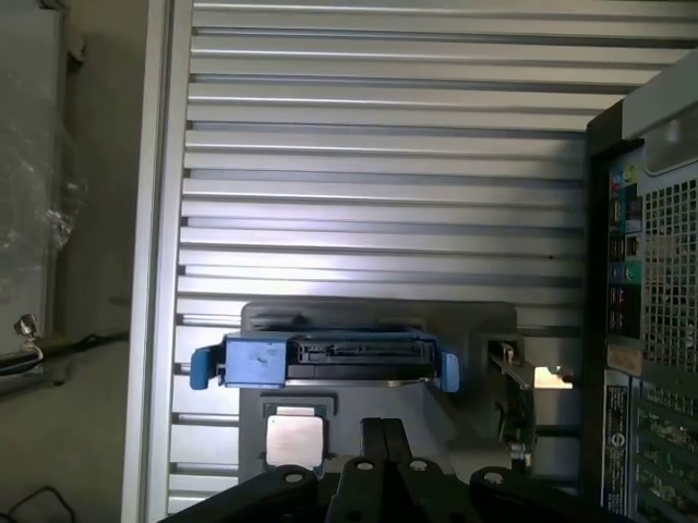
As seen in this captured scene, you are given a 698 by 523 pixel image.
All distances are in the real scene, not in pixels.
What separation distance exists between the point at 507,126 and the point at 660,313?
0.558 ft

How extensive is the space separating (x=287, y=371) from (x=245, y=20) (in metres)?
0.296

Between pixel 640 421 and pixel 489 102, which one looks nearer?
pixel 640 421

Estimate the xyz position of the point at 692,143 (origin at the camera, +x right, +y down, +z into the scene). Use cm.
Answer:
(19.2, -6.9, 23.7)

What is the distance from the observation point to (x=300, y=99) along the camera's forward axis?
0.341 m

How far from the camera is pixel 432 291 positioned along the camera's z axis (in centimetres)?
33.6

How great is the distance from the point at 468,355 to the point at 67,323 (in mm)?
1240

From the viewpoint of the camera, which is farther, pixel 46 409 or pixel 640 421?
pixel 46 409

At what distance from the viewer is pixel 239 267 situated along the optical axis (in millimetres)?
343

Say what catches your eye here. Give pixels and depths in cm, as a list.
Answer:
- small square silver chip (296, 441): 31.7 cm
- disk (327, 361): 18.7 cm

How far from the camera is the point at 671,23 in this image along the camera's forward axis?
1.080ft

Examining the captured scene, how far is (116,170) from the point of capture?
3.931ft

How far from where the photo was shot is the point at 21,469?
118.5cm

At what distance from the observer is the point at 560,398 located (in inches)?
13.08

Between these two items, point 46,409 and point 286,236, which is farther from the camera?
point 46,409

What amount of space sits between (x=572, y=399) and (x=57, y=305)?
1316mm

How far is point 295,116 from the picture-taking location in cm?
34.1

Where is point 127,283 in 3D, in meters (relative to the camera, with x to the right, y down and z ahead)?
(-0.615, 0.048, 1.189)
